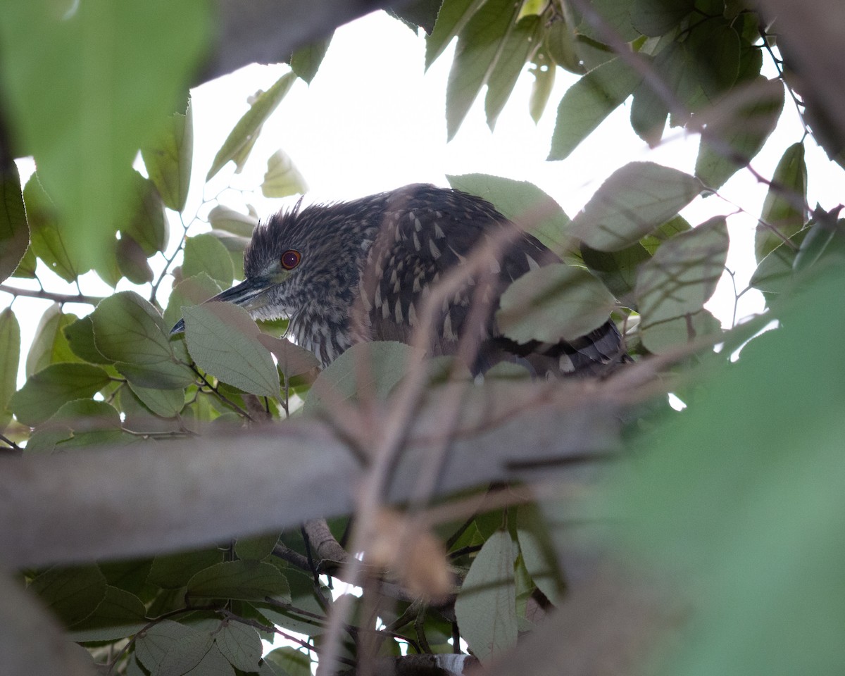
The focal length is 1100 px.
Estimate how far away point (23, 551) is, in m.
0.575
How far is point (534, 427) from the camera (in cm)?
63.3
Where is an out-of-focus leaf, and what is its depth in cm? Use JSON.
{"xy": [633, 204], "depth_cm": 75.0}
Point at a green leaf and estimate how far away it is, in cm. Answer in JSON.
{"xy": [489, 600], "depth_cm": 78.6}
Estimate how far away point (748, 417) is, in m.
0.551
